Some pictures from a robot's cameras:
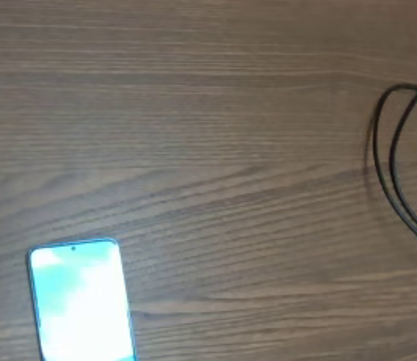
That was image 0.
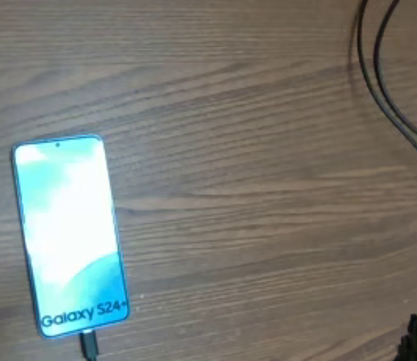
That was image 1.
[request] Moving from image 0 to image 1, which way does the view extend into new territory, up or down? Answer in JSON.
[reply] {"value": "down"}
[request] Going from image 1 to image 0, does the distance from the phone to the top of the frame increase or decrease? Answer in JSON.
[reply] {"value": "increase"}
